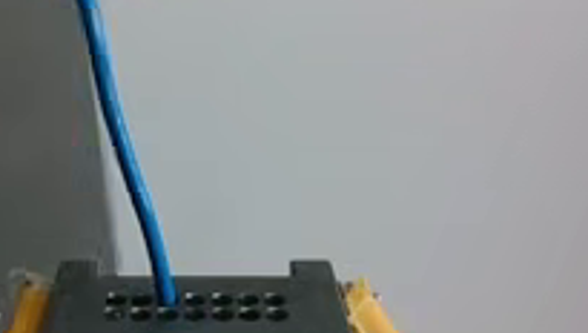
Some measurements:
the spot at pixel <414, 10> distance from lens = 1.054 m.
more distant: the spot at pixel <256, 33> or the spot at pixel <569, 156> = The spot at pixel <569, 156>.
the spot at pixel <256, 190> distance to camera = 1.089 m.
the spot at pixel <480, 239> depth (from camera) = 1.234 m.
